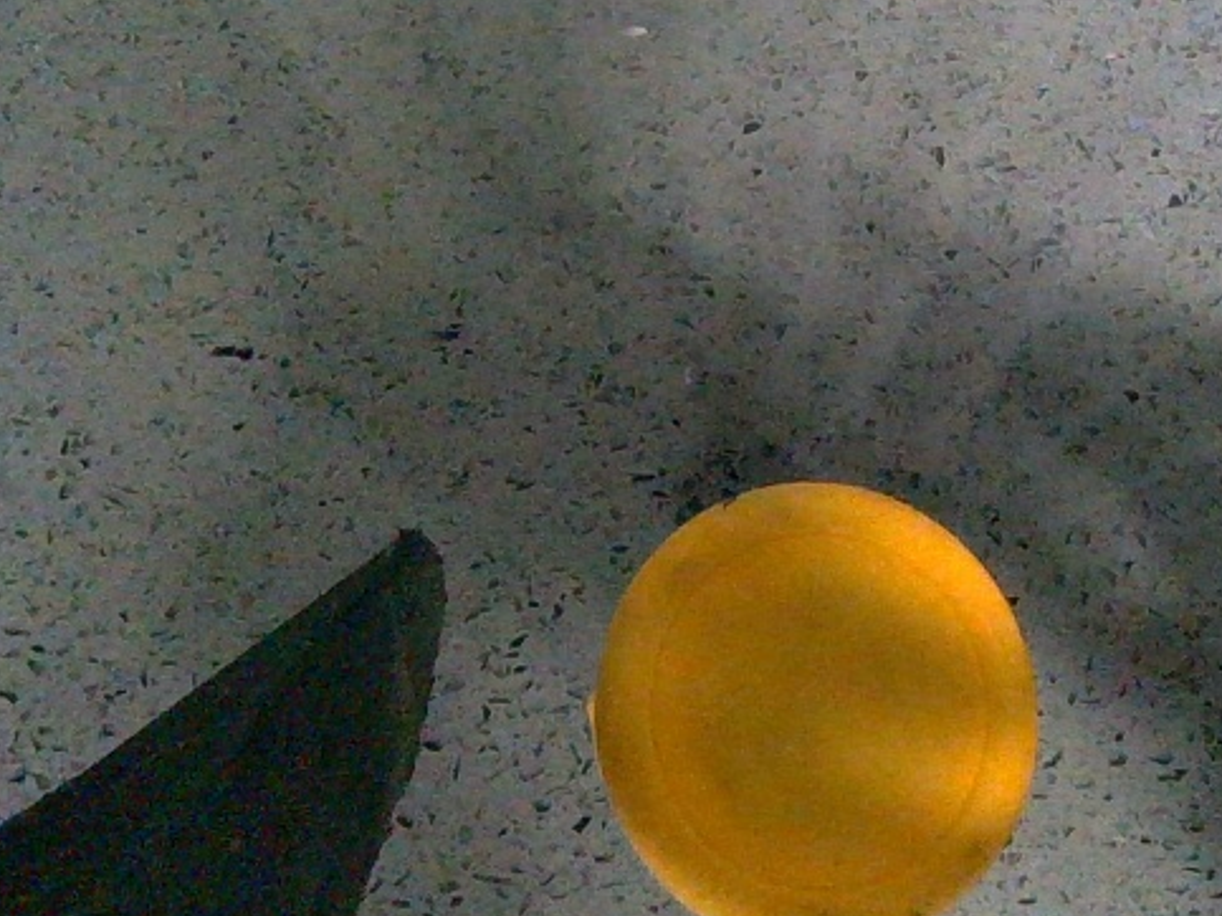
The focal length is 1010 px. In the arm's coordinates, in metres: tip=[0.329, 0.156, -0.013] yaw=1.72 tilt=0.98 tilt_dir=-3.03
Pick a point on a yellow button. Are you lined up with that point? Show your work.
Yellow button: pixel (818, 709)
Spot straight below the gripper: (841, 571)
Error right in the image ≈ -0.004 m
Error up in the image ≈ -0.015 m
Image right, in the arm's axes = (cos(yaw), sin(yaw)) = (cos(1.72), sin(1.72)) = (-0.149, 0.989)
Image up, in the arm's axes = (-sin(yaw), cos(yaw)) = (-0.989, -0.149)
Move = error right · image right + error up · image up = -0.004 · (-0.149, 0.989) + (-0.015) · (-0.989, -0.149) = (0.015, -0.002) m
New position = tip + move = (0.329, 0.156) + (0.015, -0.002) = (0.344, 0.154) m
Distance to move = √(0.015² + (-0.002)²) = 0.015 m
Lined up (within 0.02 m)? 0.015 < 0.02, so yes
